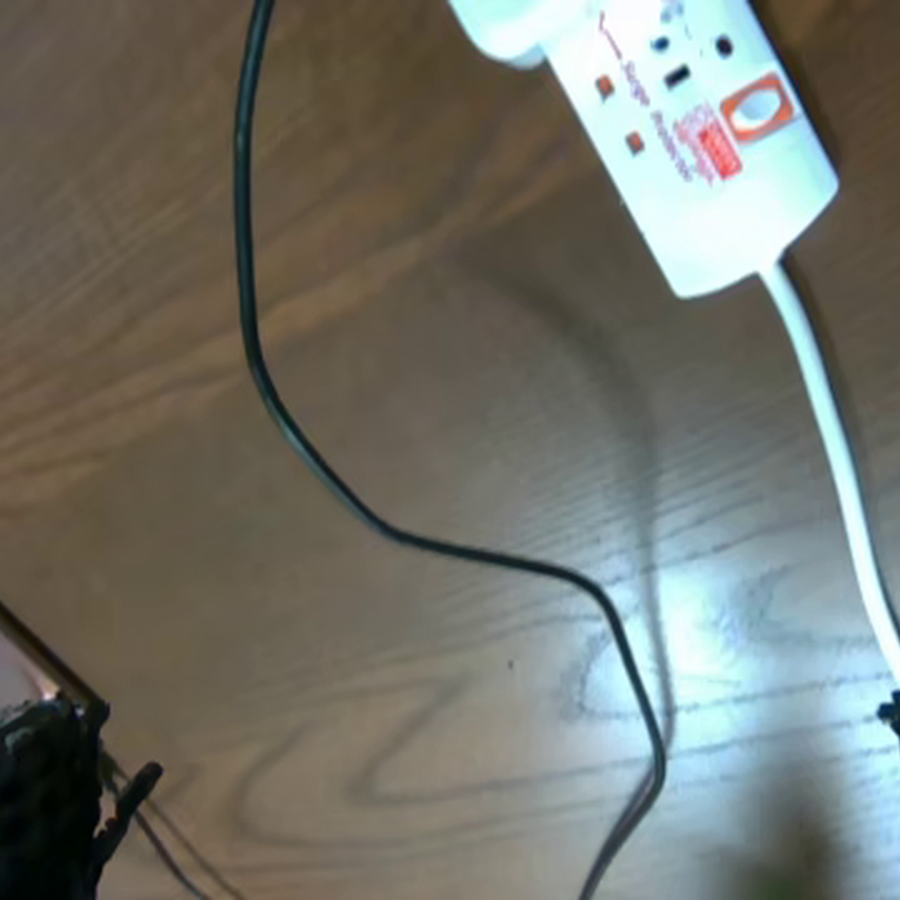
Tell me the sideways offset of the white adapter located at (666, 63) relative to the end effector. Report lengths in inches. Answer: It comes to 2.6 in to the right.
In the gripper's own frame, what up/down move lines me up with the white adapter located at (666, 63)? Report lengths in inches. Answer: Shift 3.0 in up.
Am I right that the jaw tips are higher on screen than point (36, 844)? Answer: Yes.
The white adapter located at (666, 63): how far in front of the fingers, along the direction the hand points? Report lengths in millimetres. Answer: Approximately 239 mm.
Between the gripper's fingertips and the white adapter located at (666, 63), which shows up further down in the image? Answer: In the image, the gripper's fingertips appear further down.
